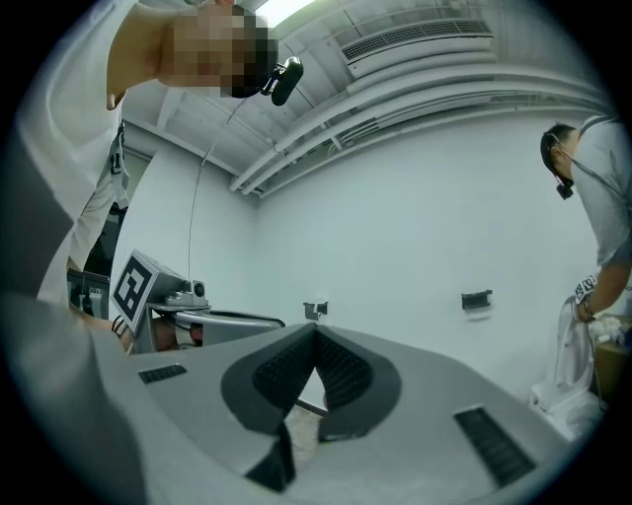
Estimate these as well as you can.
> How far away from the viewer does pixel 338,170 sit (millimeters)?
It's roughly 1443 mm from the lens.
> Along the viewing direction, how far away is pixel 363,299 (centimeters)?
Close to 102.7 cm.
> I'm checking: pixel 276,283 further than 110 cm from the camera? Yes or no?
yes
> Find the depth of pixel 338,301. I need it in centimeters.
113.4 cm, roughly.
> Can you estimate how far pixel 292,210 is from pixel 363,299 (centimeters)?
About 121.7 cm apart.
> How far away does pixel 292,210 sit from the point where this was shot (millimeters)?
Maybe 1687 mm.
